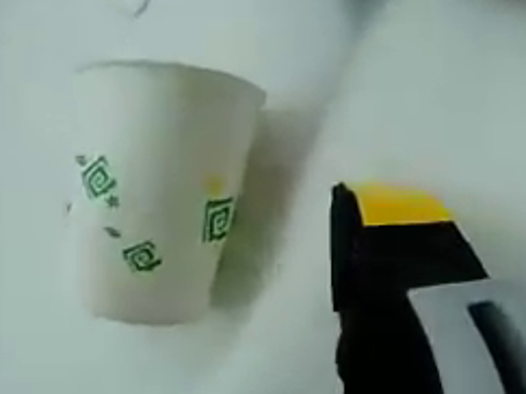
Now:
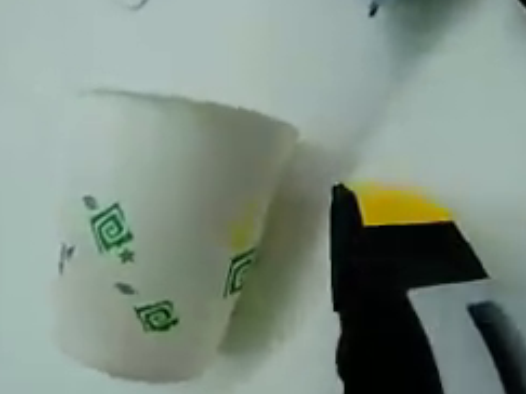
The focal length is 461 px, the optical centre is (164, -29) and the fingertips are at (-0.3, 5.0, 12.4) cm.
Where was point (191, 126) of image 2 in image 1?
[168, 85]
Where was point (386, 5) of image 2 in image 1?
out of view
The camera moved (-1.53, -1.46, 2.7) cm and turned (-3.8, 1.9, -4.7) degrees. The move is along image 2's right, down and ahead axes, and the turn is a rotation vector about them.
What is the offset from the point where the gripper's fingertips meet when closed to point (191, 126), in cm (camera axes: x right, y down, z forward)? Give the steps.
Match in image 1: (168, 85)
Lens distortion: small
Without the rotation = (168, 85) rotated by (3.8, -1.9, 4.7) degrees = (145, 52)
Shift in y = 52 − 126 = -74 px
Pixels from centre = 52 − (-29) = 81 px
Depth = (focal length × move down − pixels from centre × move ahead) ÷ shift = (461 × (-1.46) − 81 × 2.7) ÷ (-74) = (-673.06 − 218.7) ÷ (-74) = -891.76 ÷ (-74) = 12.1 cm
Right of the camera = (x − centre x) × depth ÷ focal length = (191 − 164) × 12.1 ÷ 461 = 0.7 cm
Down from the camera = (y − centre y) × depth ÷ focal length = (126 − (-29)) × 12.1 ÷ 461 = 4.1 cm
From the fingertips = (right, down, depth) − fingertips = (0.7, 4.1, 12.1) − (-0.3, 5.0, 12.4) = (1.0, -0.9, -0.3) cm
Between the fingers? yes
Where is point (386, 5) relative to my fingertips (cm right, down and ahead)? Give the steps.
Match in image 1: out of view, so can't triangulate
Depth by eye ≈ 15.8 cm
Right of the camera ≈ 8.3 cm
Down from the camera ≈ 1.3 cm
From the fingertips = (right, down, depth) − fingertips = (8.3, 1.3, 15.8) − (-0.3, 5.0, 12.4) = (8.6, -3.7, 3.4) cm
Between the fingers? no
